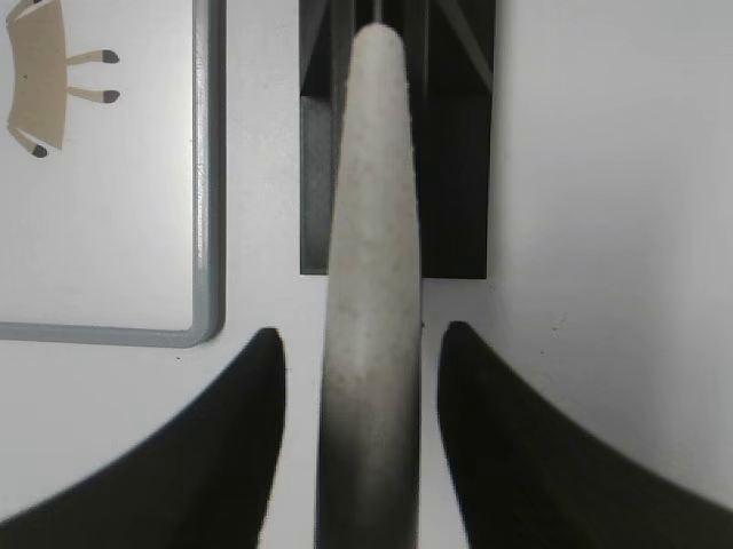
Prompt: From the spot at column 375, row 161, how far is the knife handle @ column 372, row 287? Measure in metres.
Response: 0.022

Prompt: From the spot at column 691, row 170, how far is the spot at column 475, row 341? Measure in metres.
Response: 0.167

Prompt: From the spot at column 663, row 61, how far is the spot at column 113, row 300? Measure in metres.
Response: 0.245

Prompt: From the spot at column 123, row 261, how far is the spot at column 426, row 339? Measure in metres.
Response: 0.134

